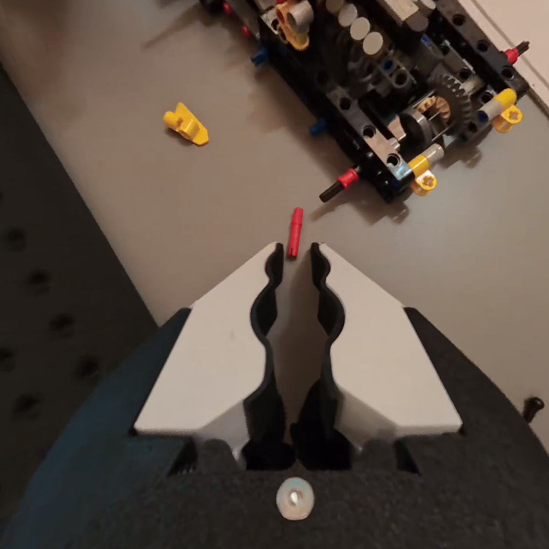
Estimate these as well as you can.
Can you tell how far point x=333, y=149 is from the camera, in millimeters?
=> 161 mm.
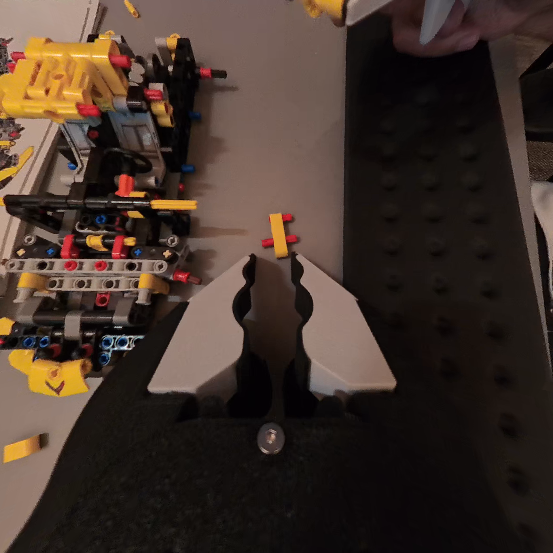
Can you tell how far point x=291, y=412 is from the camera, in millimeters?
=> 133 mm.
